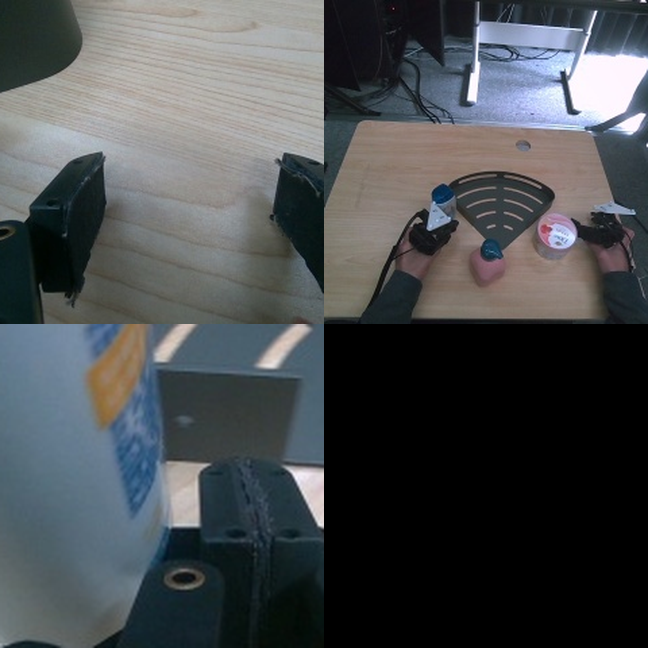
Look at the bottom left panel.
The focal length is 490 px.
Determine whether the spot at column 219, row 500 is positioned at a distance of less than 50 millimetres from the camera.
no

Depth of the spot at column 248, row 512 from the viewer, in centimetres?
8.6 centimetres

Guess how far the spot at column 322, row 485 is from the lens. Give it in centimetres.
15.5 centimetres

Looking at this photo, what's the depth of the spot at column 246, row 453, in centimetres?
15.7 centimetres

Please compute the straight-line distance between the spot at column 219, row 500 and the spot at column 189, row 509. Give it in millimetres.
62 millimetres

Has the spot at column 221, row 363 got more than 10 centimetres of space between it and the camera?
yes

